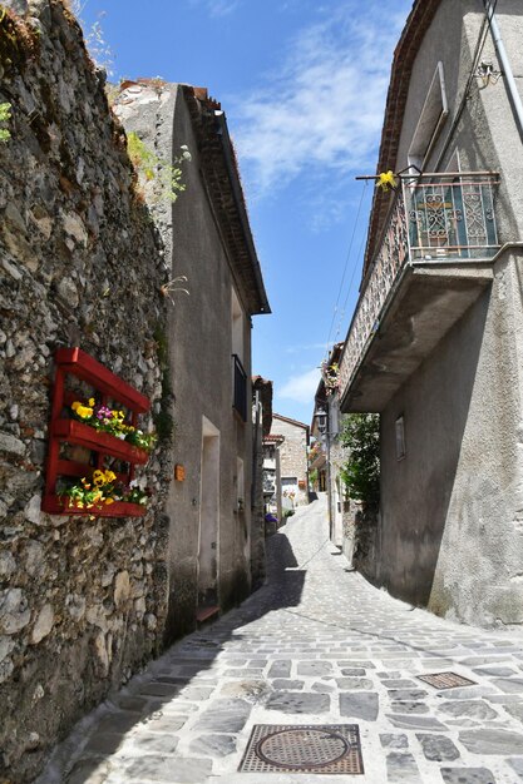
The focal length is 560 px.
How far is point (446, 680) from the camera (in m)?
3.727
